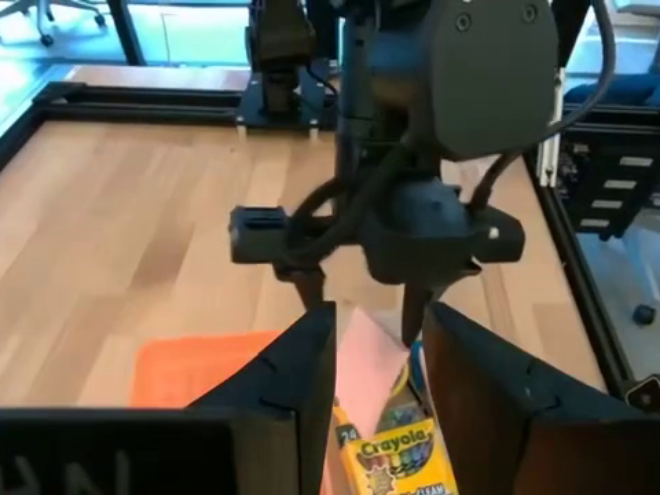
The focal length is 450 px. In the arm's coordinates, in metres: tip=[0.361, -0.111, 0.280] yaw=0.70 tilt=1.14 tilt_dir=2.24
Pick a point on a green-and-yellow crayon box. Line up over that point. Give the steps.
Green-and-yellow crayon box: pixel (396, 462)
Spot straight below the gripper: below the image
Offset right in the image: about 0.044 m
Offset up in the image: about 0.056 m
Image right, in the arm's axes = (cos(yaw), sin(yaw)) = (cos(0.70), sin(0.70)) = (0.765, 0.644)
Image up, in the arm's axes = (-sin(yaw), cos(yaw)) = (-0.644, 0.765)
Move = offset right * image right + offset up * image up = 0.044 * (0.765, 0.644) + 0.056 * (-0.644, 0.765) = (-0.002, 0.071) m
New position = tip + move = (0.361, -0.111) + (-0.002, 0.071) = (0.359, -0.040) m
Distance to move = sqrt((-0.002)^2 + 0.071^2) = 0.071 m
Already lined up (within 0.02 m)? 0.071 >= 0.02, so no
